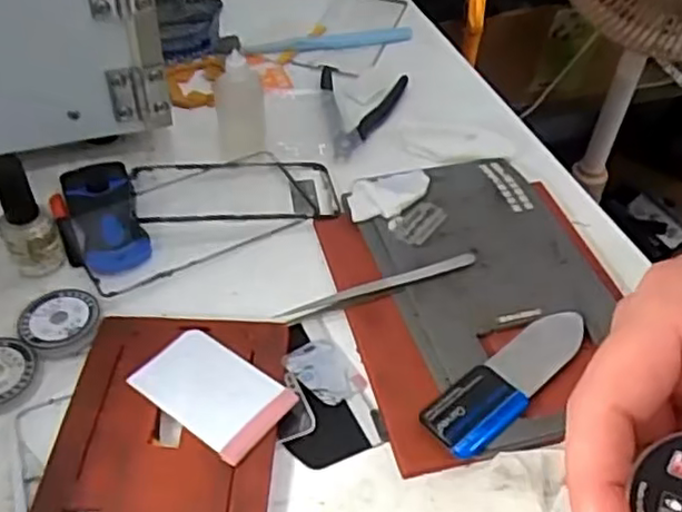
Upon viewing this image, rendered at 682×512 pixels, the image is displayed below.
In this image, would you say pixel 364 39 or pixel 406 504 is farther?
pixel 364 39

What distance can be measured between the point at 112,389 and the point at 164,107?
0.217 meters

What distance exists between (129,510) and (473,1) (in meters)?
0.670

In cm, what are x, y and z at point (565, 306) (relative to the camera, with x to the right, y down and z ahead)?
(13.4, 3.0, 43.4)

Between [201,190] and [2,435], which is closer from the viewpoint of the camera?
[2,435]

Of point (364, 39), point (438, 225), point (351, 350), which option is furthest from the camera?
point (364, 39)

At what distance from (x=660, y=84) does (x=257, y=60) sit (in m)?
0.672

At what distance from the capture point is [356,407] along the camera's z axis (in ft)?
1.291

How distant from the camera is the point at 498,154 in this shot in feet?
1.792

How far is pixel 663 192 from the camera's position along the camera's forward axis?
1.440 meters

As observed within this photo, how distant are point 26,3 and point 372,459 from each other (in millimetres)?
339

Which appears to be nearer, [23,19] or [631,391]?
[631,391]

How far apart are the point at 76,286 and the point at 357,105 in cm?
27.2

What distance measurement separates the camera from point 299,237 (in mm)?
491

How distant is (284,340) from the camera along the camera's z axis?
416mm

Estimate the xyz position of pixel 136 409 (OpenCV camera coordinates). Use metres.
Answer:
(-0.107, 0.080, 0.378)

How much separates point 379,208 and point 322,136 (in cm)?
9.9

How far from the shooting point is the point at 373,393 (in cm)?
40.1

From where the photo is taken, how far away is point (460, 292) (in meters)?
0.446

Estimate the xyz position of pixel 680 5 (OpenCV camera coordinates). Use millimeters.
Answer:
(356, -263, 767)

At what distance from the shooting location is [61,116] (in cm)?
49.8

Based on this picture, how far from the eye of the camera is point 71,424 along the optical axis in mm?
371

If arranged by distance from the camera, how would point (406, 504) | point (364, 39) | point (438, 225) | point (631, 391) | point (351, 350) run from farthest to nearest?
point (364, 39) > point (438, 225) > point (351, 350) > point (406, 504) > point (631, 391)
